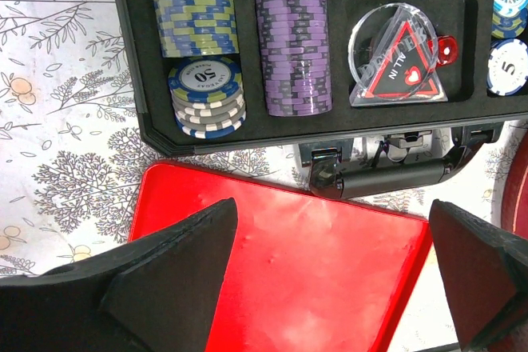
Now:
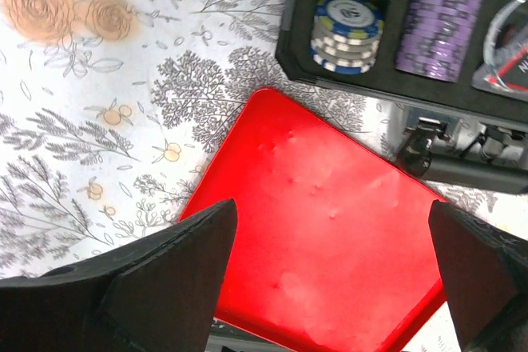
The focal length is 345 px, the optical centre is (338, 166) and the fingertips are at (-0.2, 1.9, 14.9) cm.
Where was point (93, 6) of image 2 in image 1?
out of view
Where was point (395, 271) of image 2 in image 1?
[352, 289]
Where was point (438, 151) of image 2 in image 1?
[350, 168]
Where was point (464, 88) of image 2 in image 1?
[344, 111]
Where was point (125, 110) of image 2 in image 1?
[12, 230]
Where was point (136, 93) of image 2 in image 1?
[18, 209]
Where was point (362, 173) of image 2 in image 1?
[285, 210]
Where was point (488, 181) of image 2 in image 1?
[406, 180]
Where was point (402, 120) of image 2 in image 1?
[299, 155]
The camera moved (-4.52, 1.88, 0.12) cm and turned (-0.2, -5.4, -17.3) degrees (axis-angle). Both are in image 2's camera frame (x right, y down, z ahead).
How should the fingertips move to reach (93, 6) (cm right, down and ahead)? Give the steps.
In image 1: out of view, so can't triangulate
Estimated depth ≈ 22.3 cm
Right of the camera ≈ -16.1 cm
Down from the camera ≈ -10.5 cm
From the fingertips = (right, down, depth) − fingertips = (-16.1, -10.5, 22.3) − (-0.2, 1.9, 14.9) = (-15.9, -12.4, 7.4) cm
Between the fingers? no
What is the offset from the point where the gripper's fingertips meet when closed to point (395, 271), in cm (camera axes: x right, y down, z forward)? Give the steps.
In image 1: (352, 289)
Lens distortion: small
Without the rotation = (352, 289) rotated by (0.2, 5.4, 17.3) degrees = (347, 292)
Disparity in x = 347 − 395 = -48 px
Pixels from centre = 347 − 338 = 9 px
Depth = (focal length × move right − pixels from centre × move ahead) ÷ disparity = (345 × (-4.52) − 9 × 0.12) ÷ (-48) = (-1559.4 − 1.08) ÷ (-48) = -1560.48 ÷ (-48) = 32.5 cm
Right of the camera = (x − centre x) × depth ÷ focal length = (395 − 338) × 32.5 ÷ 345 = 5.4 cm
Down from the camera = (y − centre y) × depth ÷ focal length = (271 − 166) × 32.5 ÷ 345 = 9.9 cm
From the fingertips = (right, down, depth) − fingertips = (5.4, 9.9, 32.5) − (-0.2, 1.9, 14.9) = (5.6, 8.0, 17.6) cm
Between the fingers? no
